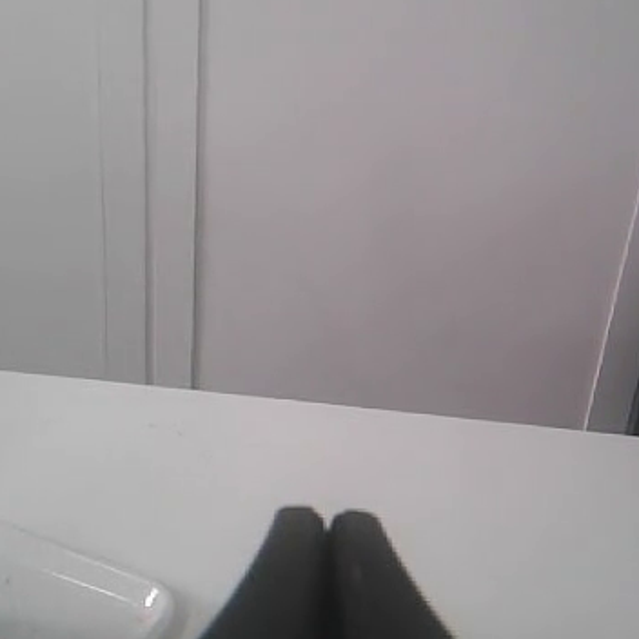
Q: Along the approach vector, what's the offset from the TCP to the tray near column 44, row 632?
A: 12.0 in.
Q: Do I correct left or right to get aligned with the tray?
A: Left.
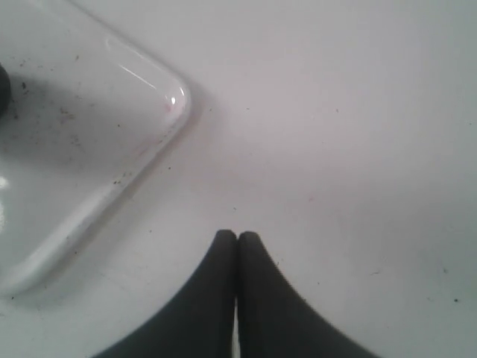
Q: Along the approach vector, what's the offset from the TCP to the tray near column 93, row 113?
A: 6.7 in.
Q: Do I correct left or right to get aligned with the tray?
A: Left.
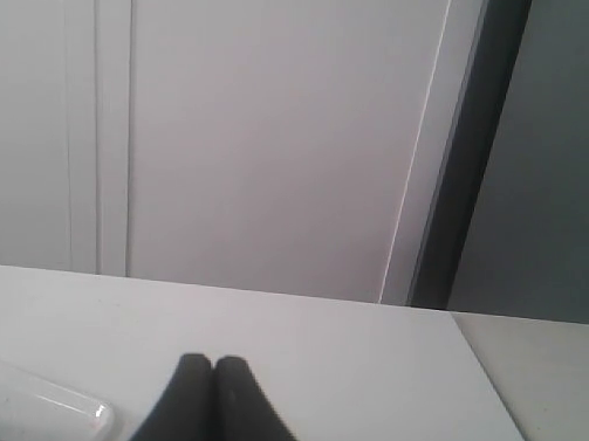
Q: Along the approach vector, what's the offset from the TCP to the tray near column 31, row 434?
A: 12.0 in.
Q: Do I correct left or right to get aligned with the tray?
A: Left.
